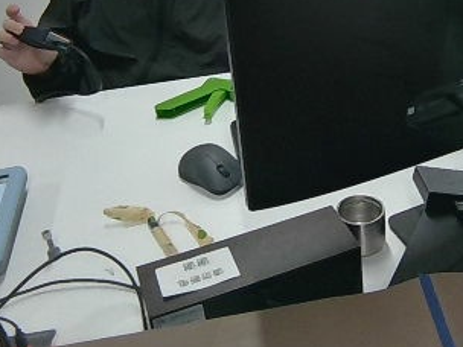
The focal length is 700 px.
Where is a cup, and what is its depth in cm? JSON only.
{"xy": [358, 210], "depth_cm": 82.1}
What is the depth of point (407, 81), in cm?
68.8
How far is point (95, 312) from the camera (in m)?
0.783
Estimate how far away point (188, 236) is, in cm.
87.8
